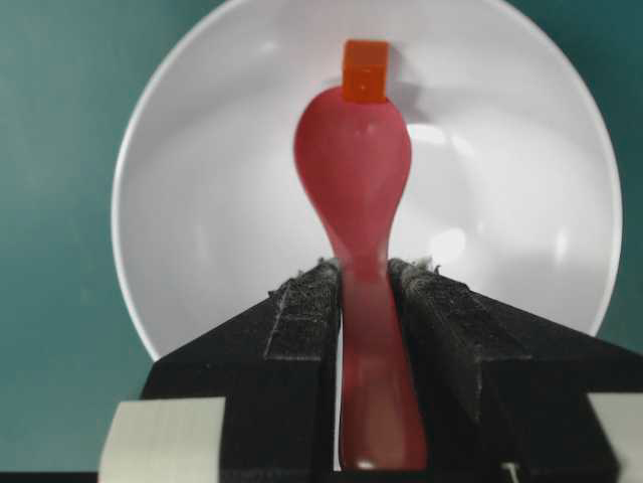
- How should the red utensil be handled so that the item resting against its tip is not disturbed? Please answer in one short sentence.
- Keep a steady grip on its handle and move it slowly, keeping it level.
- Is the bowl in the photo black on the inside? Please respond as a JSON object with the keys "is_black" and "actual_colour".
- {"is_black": false, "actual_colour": "white"}
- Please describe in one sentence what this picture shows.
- A dark gripper holds a red spoon-like utensil over a white bowl on a green surface, with a small orange block at the utensil's tip.
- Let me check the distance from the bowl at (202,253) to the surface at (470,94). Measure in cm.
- about 11.1 centimeters
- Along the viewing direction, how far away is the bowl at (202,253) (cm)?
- about 24.1 centimeters
